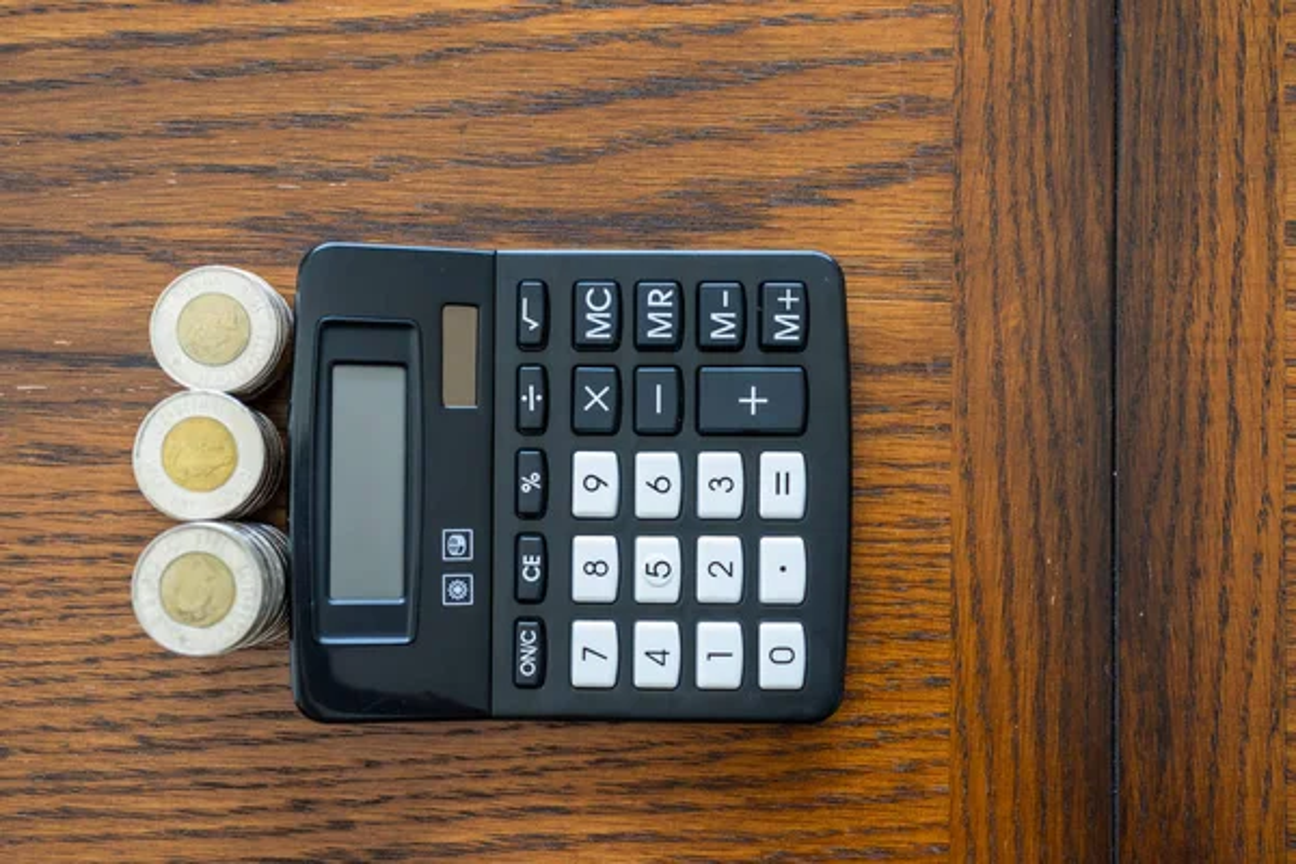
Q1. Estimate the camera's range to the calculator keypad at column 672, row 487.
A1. 35.4 centimetres

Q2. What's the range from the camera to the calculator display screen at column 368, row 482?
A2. 35.4 centimetres

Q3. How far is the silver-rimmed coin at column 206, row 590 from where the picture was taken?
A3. 34.0 centimetres

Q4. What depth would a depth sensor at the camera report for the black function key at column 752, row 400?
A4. 35.4 centimetres

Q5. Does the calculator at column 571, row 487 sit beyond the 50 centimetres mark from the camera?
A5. No

